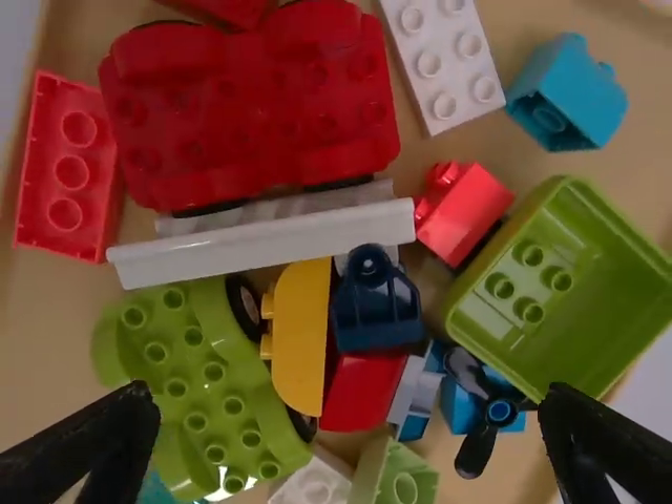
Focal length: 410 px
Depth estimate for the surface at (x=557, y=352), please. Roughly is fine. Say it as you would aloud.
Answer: six inches
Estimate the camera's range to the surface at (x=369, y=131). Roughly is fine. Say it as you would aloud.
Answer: six inches
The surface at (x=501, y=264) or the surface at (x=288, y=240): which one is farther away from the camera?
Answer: the surface at (x=501, y=264)
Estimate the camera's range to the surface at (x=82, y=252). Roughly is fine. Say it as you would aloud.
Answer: six inches
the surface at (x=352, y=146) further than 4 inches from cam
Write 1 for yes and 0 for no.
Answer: 1
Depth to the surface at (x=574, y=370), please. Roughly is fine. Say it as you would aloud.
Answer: six inches
